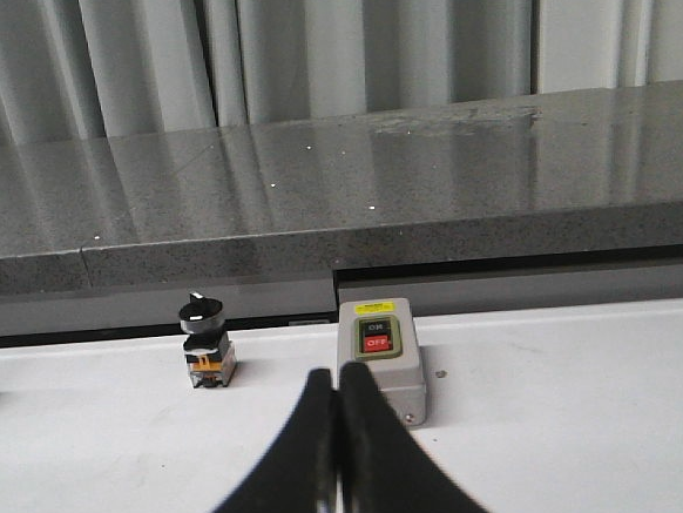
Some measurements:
**I'd like to know which is nearer the camera: the surface at (462, 14) or the surface at (221, 332). Answer in a sentence.**
Depth-wise, of the surface at (462, 14) and the surface at (221, 332), the nearer is the surface at (221, 332).

**How do the surface at (92, 418) and the surface at (201, 92) compare, which is closer to the camera? Answer in a sentence.**
Of the two, the surface at (92, 418) and the surface at (201, 92), the one nearest the camera is the surface at (92, 418).

**The surface at (244, 426) to the surface at (201, 92), how far (mm)? Answer in a sentence.**
A straight line from the surface at (244, 426) to the surface at (201, 92) would be 797 millimetres long.

